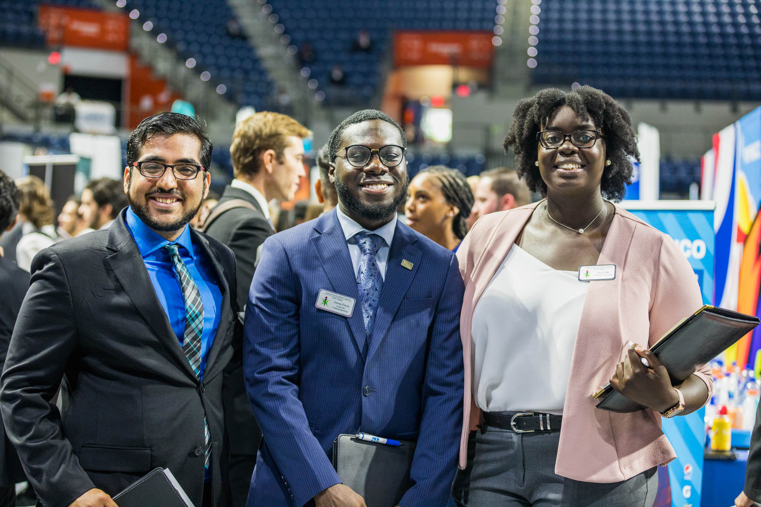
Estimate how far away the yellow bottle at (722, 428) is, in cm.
305.5
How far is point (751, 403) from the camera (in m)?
3.328
